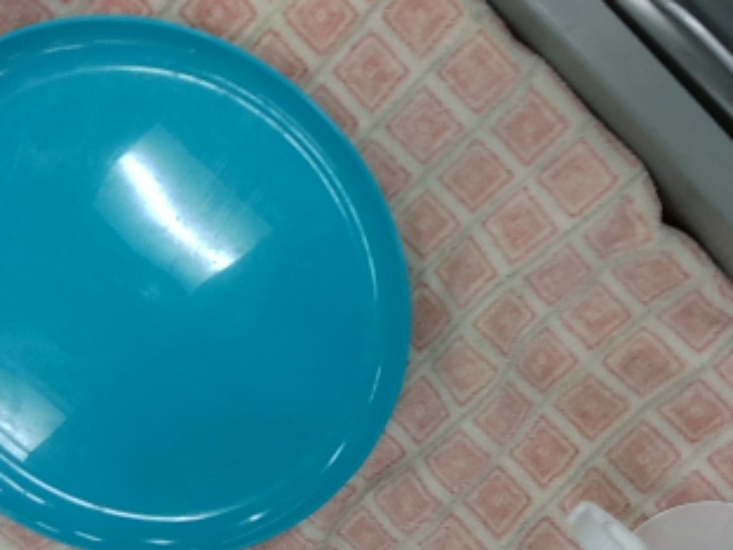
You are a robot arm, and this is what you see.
Based on this photo, what's the distance between pixel (440, 137) and pixel (579, 85) in centimeters? 4.2 cm
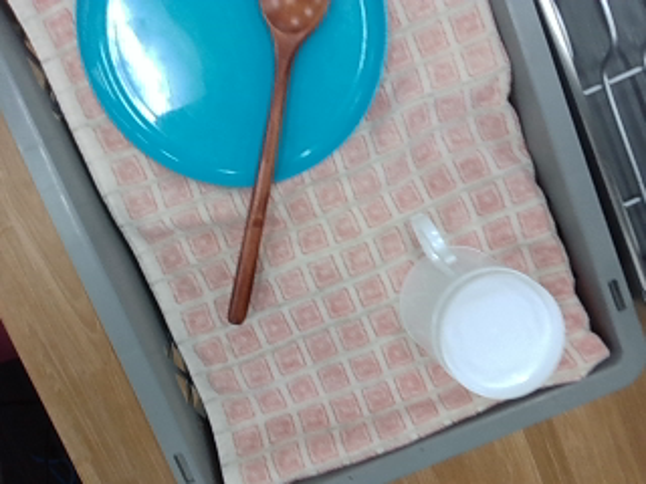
Based on this photo, what's the distance between pixel (3, 136) and pixel (501, 51) in centimeters? 35.2 cm
